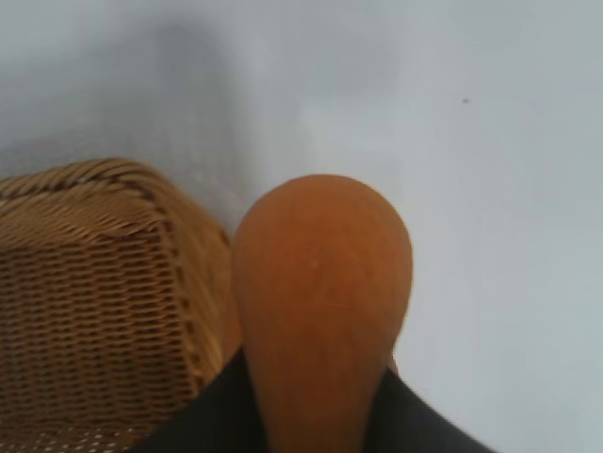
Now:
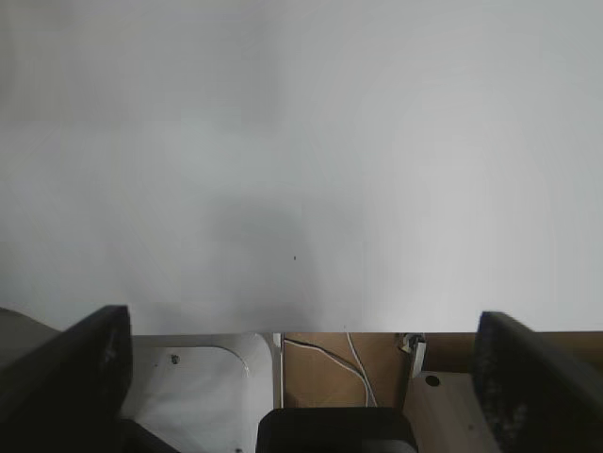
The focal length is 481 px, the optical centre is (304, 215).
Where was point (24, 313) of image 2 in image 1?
out of view
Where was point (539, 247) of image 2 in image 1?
out of view
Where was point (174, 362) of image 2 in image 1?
out of view
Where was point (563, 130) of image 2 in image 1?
out of view
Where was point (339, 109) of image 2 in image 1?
out of view
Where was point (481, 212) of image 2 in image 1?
out of view
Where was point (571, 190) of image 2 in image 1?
out of view
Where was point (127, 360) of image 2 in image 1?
on the gripper
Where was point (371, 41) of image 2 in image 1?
out of view
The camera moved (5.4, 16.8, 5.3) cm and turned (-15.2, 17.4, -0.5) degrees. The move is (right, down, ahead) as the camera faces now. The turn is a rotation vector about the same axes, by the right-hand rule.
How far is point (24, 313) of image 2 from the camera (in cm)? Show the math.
In image 1: out of view, so can't triangulate
Depth by eye ≈ 29.7 cm
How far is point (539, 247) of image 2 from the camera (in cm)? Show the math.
In image 1: out of view, so can't triangulate
Depth by eye ≈ 29.1 cm
